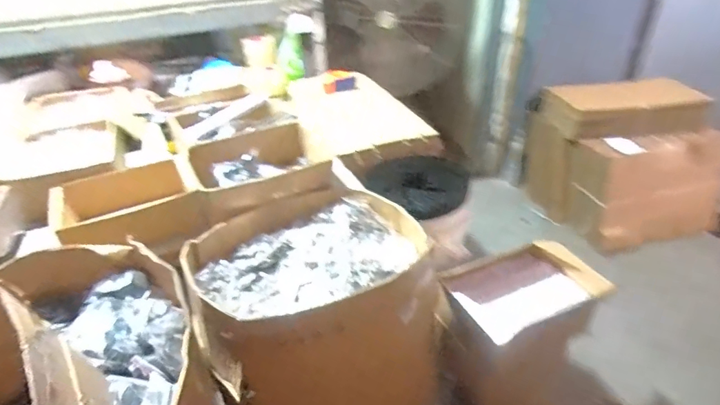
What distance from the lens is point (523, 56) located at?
244.2 centimetres

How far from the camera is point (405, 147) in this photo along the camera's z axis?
1331 millimetres

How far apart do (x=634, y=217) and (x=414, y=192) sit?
5.374ft

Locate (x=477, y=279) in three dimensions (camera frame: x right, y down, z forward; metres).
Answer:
(0.309, 0.202, 1.156)

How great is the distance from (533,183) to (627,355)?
1003 mm

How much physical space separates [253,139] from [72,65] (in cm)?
76.6

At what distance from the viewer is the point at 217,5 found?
190.6cm

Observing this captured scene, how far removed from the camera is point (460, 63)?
2558mm

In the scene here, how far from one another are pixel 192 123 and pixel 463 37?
1736 millimetres

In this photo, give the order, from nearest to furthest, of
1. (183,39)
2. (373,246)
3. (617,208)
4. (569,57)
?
(373,246) < (183,39) < (617,208) < (569,57)

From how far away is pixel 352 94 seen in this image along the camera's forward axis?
5.398 ft

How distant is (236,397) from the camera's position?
77.1 centimetres

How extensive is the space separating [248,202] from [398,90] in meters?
1.81

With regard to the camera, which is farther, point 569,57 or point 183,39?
point 569,57

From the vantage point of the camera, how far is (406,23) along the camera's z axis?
99.02 inches

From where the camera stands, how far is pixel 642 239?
2.21m

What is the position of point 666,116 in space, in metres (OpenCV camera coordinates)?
(1.347, -0.377, 1.961)

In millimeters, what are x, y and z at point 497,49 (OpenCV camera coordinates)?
(754, -838, 2461)

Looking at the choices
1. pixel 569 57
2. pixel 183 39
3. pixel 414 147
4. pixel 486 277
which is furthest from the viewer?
pixel 569 57

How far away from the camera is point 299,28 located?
1799mm

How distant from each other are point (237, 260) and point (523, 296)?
0.70 m

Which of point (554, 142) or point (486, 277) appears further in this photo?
point (554, 142)

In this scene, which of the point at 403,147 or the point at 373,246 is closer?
the point at 373,246
